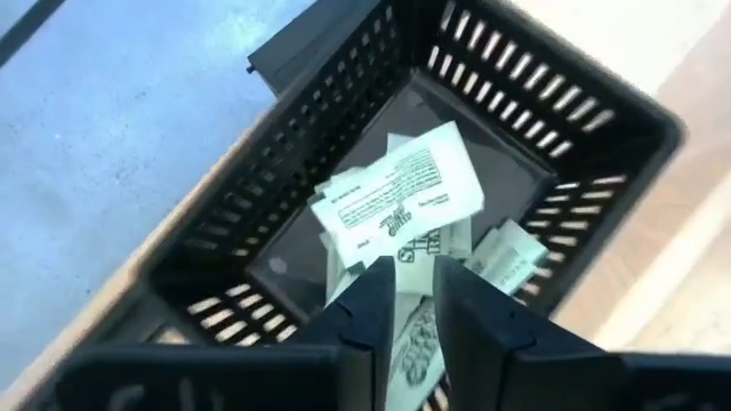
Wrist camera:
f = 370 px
Input: If the goal is to get the black slatted tray located at (x=537, y=93) farther from the photo's vertical midline, should I tap its right or left side?
Output: left
Input: A crop window starts centred on the image; to move it farther from the black slatted tray located at (x=537, y=93), should it slide right or left?
Output: left
